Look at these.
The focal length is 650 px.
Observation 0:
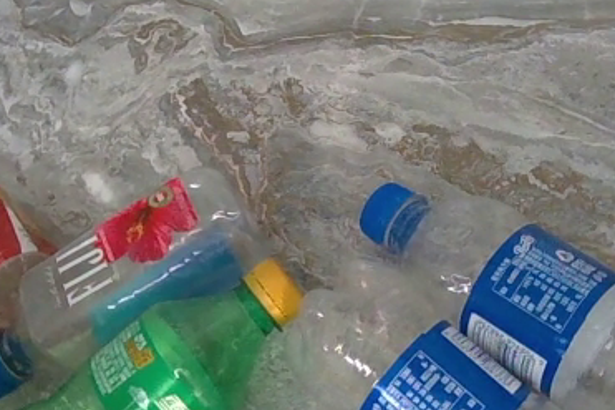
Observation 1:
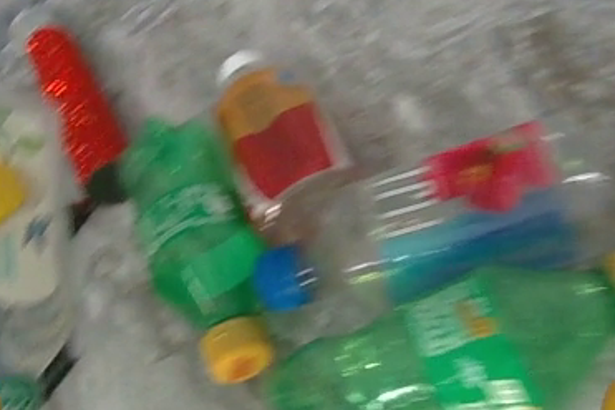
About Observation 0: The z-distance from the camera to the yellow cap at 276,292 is 29 centimetres.
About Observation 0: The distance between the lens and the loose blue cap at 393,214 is 30 centimetres.
